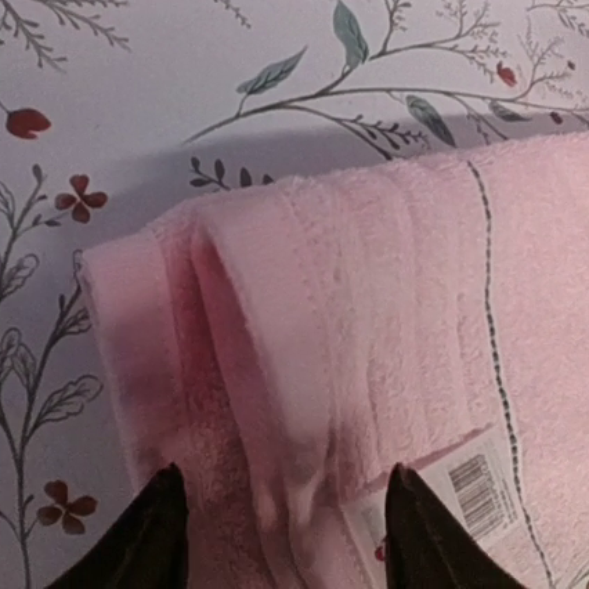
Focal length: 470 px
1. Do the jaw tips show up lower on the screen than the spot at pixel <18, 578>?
No
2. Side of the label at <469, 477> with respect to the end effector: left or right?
Right
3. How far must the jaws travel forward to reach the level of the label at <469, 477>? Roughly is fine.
1 centimeter
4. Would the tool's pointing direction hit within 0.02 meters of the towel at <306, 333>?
No
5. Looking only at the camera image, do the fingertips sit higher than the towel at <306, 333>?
No
